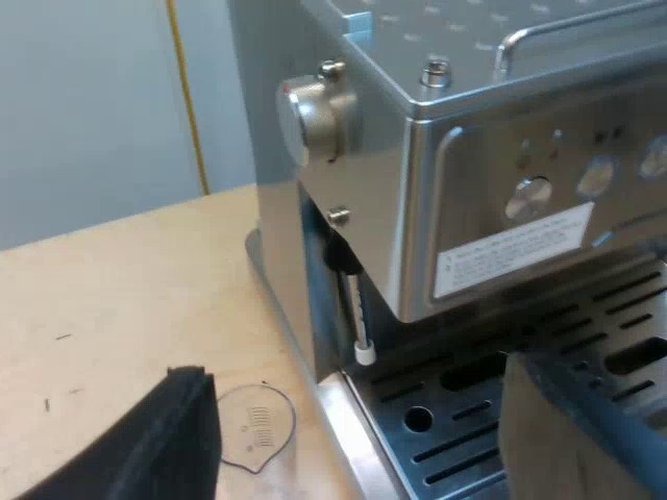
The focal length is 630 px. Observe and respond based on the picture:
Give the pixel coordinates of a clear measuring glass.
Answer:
[261, 422]

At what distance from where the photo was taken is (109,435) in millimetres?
90

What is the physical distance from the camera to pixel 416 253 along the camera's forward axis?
0.751ft

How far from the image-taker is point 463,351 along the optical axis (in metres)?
0.454

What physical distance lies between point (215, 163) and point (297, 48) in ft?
2.386

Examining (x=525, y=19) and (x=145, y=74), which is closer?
(x=525, y=19)

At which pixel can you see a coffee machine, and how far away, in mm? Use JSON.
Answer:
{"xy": [469, 208], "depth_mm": 220}

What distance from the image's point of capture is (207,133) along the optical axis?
3.077 feet

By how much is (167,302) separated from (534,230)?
40.8 centimetres

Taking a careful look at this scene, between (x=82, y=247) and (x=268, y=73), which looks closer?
(x=268, y=73)

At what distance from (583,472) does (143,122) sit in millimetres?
882

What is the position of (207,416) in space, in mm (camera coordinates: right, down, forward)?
(-24, 26, 111)

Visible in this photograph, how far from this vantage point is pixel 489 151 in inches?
8.07

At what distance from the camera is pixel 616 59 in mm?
202

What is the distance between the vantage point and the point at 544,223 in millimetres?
243

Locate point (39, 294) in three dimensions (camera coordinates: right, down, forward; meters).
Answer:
(-0.280, 0.026, 0.588)

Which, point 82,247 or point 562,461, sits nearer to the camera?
point 562,461

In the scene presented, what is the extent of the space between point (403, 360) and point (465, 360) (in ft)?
0.143

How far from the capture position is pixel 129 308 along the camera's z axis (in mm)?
572
